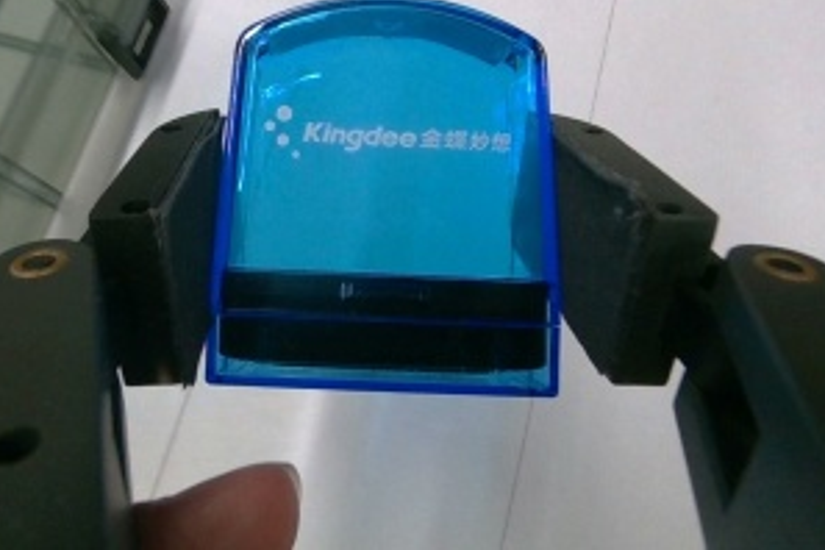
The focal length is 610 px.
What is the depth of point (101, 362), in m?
0.06
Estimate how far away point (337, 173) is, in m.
0.09
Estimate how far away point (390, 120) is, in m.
0.09
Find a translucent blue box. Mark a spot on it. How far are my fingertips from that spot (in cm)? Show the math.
Where the fingertips would meet: pixel (363, 190), depth ≈ 10.8 cm
Translucent blue box: pixel (387, 262), depth ≈ 8.9 cm
Forward = object depth - fingertip depth = 8.9 - 10.8 = -1.9 cm
Right of the fingertips ≈ 0.3 cm
Down from the fingertips ≈ 1.1 cm
Straight-line distance = √(forward² + right² + down²) = √((-1.9)² + 0.3² + 1.1²) = 2.2 cm
